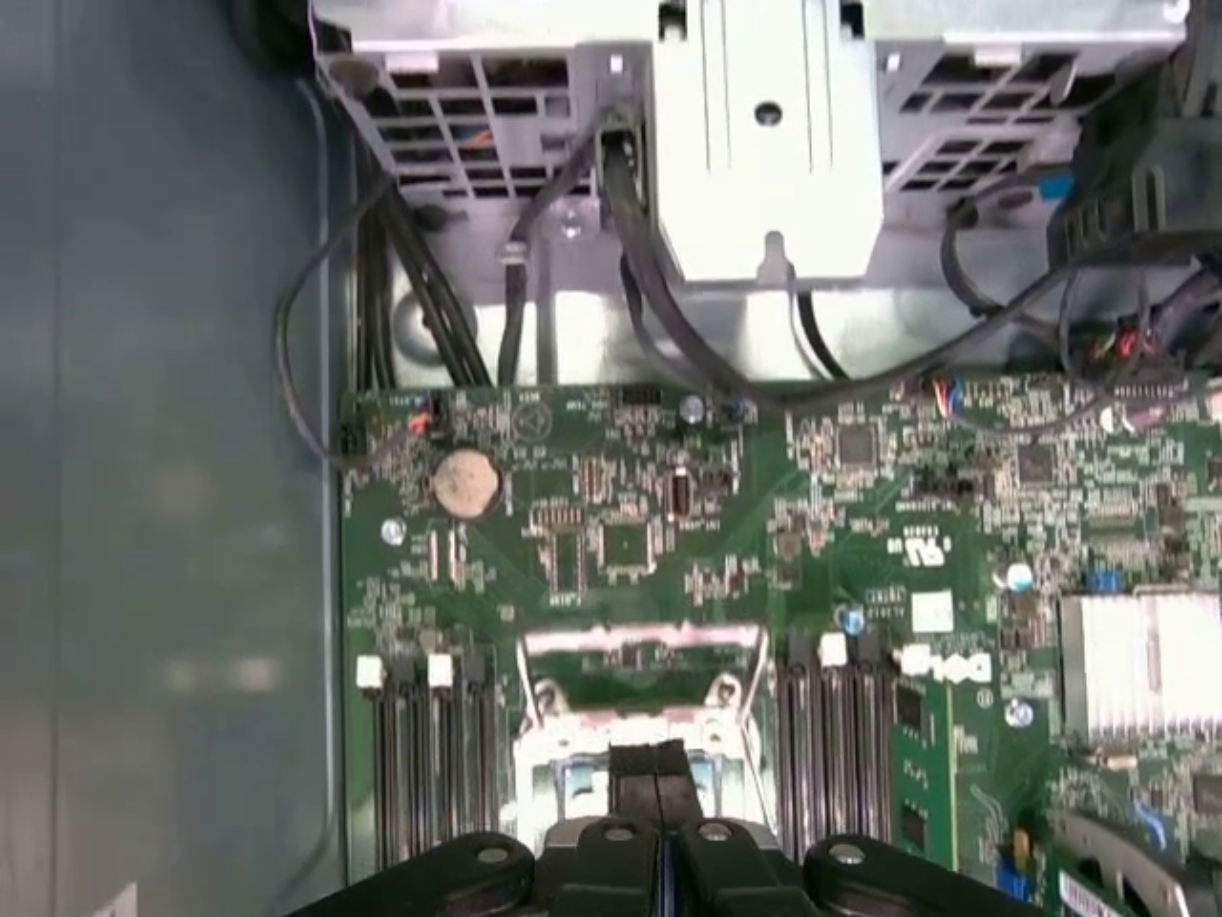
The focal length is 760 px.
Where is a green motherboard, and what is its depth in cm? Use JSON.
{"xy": [850, 597], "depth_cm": 23.8}
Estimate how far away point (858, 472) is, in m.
0.240
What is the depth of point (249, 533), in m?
0.181
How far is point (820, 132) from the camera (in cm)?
16.0
